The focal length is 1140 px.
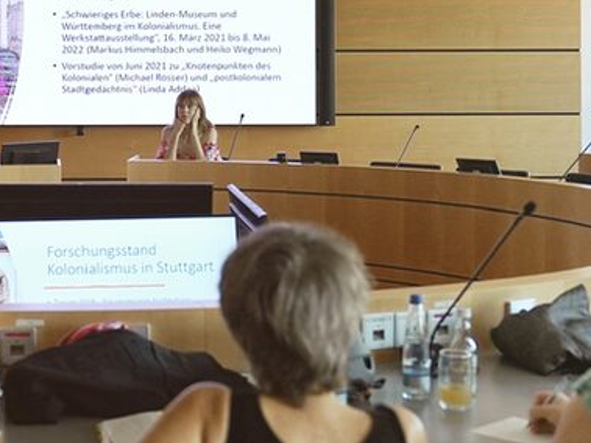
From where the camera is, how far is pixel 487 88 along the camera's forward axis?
8847mm

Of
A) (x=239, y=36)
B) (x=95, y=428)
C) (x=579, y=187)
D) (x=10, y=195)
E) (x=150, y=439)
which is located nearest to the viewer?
(x=150, y=439)

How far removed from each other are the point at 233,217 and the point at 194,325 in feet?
2.95

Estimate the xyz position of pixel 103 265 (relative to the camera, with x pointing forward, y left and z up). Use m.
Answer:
(3.32, 0.56, -0.13)

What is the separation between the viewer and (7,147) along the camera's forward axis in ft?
21.3

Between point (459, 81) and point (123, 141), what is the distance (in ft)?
8.34

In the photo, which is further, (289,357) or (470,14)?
(470,14)

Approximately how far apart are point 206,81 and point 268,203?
6.12ft

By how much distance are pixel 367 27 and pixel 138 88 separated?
1.76m

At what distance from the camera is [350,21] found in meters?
8.60

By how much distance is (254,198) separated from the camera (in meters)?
6.93

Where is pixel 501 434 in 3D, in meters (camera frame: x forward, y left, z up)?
(2.27, -0.38, -0.40)

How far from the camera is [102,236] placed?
10.9 ft

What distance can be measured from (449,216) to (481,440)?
4182 millimetres

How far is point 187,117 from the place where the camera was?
23.6 feet

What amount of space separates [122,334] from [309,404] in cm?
89

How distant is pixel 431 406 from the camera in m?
2.47

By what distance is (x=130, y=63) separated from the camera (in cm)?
836

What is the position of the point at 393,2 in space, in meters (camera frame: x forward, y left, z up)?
(8.64, -0.71, 1.63)

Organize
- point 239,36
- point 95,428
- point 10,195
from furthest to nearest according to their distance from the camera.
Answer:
point 239,36 > point 10,195 > point 95,428

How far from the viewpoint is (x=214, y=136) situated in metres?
7.48

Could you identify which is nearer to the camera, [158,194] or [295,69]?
[158,194]

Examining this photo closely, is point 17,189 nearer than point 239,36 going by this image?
Yes
